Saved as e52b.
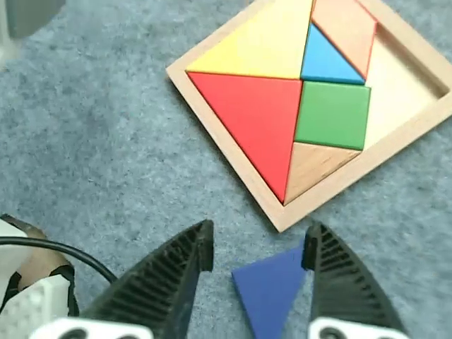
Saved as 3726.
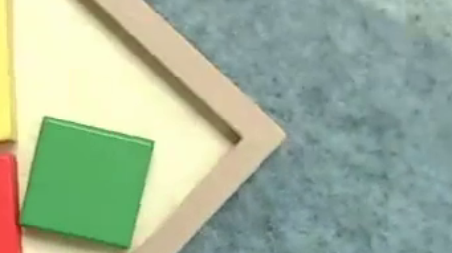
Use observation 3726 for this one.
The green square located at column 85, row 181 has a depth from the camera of 18.4 cm.
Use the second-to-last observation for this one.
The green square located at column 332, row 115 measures 3.4 cm across.
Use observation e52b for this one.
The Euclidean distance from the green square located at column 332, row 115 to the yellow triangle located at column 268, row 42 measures 5.5 cm.
